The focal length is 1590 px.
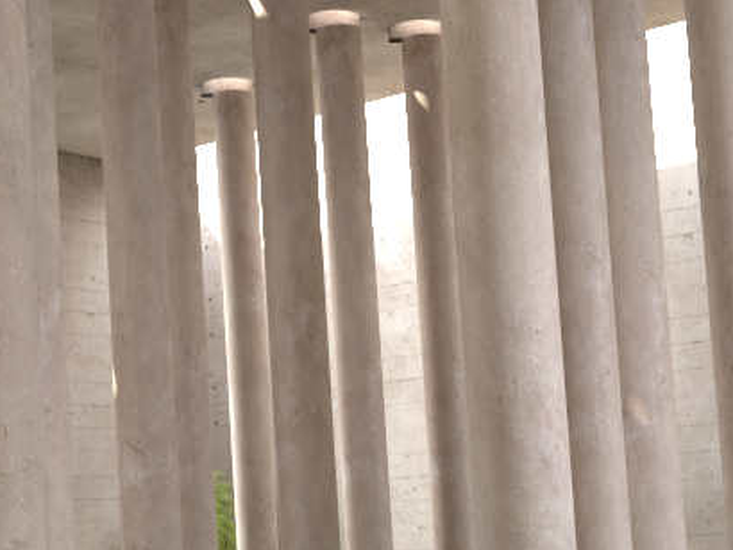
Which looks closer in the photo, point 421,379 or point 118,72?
point 118,72

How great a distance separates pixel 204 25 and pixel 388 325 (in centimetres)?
915

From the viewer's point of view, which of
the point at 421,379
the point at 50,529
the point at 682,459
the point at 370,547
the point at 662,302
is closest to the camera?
the point at 50,529

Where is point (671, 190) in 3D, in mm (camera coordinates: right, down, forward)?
(5954, -1649, 31016)

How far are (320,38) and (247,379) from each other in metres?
6.80

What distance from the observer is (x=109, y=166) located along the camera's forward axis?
21540 millimetres

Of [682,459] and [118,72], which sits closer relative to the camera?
[118,72]

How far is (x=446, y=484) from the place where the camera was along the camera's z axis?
27378 mm

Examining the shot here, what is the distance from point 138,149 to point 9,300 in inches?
366

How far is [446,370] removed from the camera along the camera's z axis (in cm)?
2768

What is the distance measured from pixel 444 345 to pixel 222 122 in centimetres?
697

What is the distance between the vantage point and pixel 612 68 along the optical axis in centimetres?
2007

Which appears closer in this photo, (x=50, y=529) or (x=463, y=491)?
(x=50, y=529)

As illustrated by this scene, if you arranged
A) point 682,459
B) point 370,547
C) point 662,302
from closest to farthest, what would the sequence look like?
point 662,302 < point 370,547 < point 682,459

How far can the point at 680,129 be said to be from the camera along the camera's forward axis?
1222 inches

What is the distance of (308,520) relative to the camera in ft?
67.7

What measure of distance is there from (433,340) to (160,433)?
7.97 metres

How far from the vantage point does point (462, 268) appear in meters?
12.7

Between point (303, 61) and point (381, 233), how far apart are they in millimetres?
13574

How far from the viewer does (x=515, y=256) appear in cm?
1247

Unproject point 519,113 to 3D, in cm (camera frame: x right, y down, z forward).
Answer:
(122, -128, 1268)

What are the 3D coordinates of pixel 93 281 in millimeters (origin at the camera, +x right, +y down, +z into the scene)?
(-6205, 161, 36413)

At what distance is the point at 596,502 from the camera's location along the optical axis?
17.7 meters
